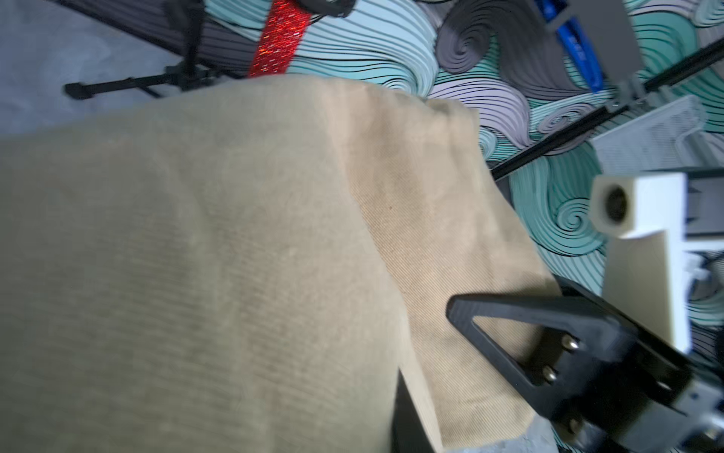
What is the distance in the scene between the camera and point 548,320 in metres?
0.142

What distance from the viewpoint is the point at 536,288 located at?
0.160 meters

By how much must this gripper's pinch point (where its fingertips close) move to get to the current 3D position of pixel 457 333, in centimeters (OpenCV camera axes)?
(5.9, 0.8, 5.6)

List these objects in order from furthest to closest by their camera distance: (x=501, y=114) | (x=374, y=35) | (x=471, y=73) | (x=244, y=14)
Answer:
1. (x=501, y=114)
2. (x=471, y=73)
3. (x=374, y=35)
4. (x=244, y=14)

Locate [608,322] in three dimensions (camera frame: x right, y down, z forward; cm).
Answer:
(13.4, 4.7, 13.5)

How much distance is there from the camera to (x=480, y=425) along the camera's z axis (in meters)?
0.153

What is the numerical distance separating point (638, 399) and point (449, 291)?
0.332 feet

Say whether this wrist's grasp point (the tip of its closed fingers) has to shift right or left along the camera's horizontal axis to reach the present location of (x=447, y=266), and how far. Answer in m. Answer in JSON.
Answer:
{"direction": "right", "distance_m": 0.053}

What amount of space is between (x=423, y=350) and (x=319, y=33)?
47.8cm

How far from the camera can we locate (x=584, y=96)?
23.86 inches

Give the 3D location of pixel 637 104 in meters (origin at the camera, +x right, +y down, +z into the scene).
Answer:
(0.648, -0.271, 0.587)

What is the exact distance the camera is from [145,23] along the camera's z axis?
36.6cm

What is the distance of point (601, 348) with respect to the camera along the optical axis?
13.8 centimetres

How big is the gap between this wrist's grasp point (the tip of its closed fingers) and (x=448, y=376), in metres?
0.081

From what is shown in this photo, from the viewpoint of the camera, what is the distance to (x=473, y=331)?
0.148 metres

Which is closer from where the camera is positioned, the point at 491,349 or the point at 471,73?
the point at 491,349

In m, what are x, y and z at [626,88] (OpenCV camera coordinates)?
(0.607, -0.299, 0.572)

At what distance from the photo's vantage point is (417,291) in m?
0.144

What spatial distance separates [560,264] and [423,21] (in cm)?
68.3

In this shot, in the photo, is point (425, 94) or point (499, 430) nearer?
point (499, 430)

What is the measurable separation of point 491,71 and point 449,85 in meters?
0.085

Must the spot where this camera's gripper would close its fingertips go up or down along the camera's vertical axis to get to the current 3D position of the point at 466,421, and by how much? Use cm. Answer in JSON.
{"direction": "down", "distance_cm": 5.7}

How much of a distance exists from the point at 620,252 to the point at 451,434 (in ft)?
0.493

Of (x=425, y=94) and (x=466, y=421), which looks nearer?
(x=466, y=421)

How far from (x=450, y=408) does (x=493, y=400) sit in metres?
0.029

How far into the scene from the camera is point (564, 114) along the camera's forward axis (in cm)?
65.7

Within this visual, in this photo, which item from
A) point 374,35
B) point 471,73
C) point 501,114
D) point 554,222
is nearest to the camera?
point 374,35
